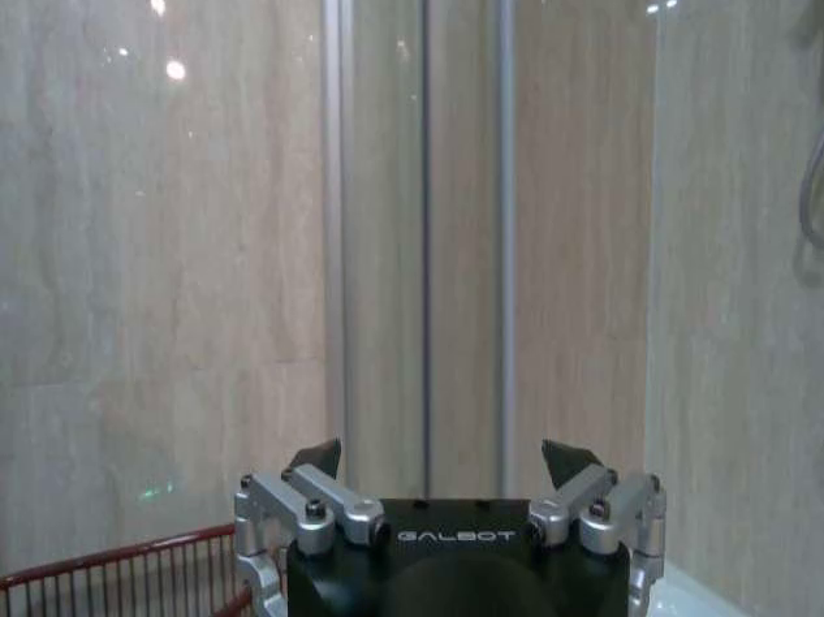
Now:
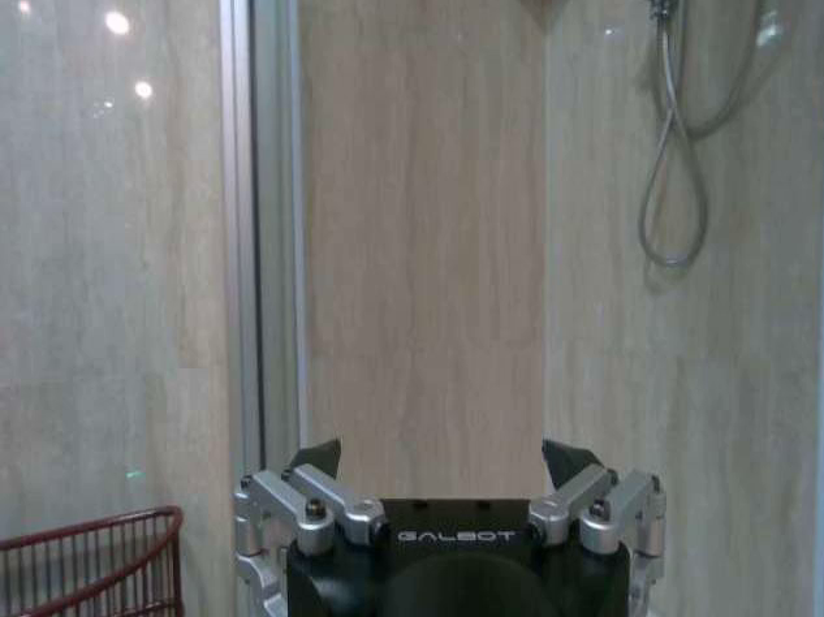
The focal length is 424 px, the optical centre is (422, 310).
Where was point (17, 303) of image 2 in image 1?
[111, 290]
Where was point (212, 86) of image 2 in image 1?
[312, 44]
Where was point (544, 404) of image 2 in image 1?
[647, 403]
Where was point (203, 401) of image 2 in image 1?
[301, 399]
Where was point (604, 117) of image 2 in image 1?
[739, 81]
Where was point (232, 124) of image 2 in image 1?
[334, 87]
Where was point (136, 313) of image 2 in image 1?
[231, 300]
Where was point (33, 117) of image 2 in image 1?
[126, 79]
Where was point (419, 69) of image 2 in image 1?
[526, 28]
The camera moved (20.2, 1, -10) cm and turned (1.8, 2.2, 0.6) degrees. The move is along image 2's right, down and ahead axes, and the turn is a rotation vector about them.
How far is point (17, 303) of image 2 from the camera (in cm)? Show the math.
Same point in image 1: (111, 290)
Lens distortion: small
Without the rotation = (111, 290) rotated by (-1.8, -2.2, -0.6) degrees = (85, 306)
Disparity in x = 85 − 17 = 68 px
Pixels from centre = 85 − 422 = -337 px
Depth = (focal length × move right − pixels from centre × move ahead) / disparity = (424 × 20.2 − (-337) × (-10)) / 68 = (8564.8 − 3370) / 68 = 5194.8 / 68 = 76.4 cm
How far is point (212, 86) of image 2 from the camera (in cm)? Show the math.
Same point in image 1: (312, 44)
Lens distortion: small, but non-square pixels can throw off triangulation
Depth by eye ≈ 87.6 cm
